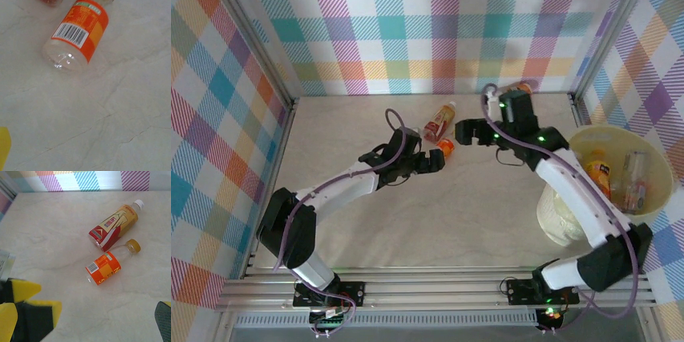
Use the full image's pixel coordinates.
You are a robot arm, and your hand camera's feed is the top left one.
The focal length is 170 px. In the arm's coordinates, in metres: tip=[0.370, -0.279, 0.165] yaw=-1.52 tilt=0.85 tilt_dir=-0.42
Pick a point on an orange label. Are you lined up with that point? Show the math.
Orange label: at (80, 32)
Going straight down, the gripper lands at: (44, 127)
Gap right in the image: about 0.021 m
Gap up in the image: about 0.106 m
Image right, in the arm's axes = (cos(yaw), sin(yaw)) = (cos(-1.52), sin(-1.52)) = (0.051, -0.999)
Image up, in the arm's axes = (-sin(yaw), cos(yaw)) = (0.999, 0.051)
Move = gap right * image right + gap up * image up = 0.021 * (0.051, -0.999) + 0.106 * (0.999, 0.051) = (0.107, -0.016) m
New position = tip + move = (0.370, -0.279) + (0.107, -0.016) = (0.477, -0.295) m
Distance to move = sqrt(0.107^2 + (-0.016)^2) = 0.108 m
Lined up (within 0.02 m)? 0.108 >= 0.02, so no
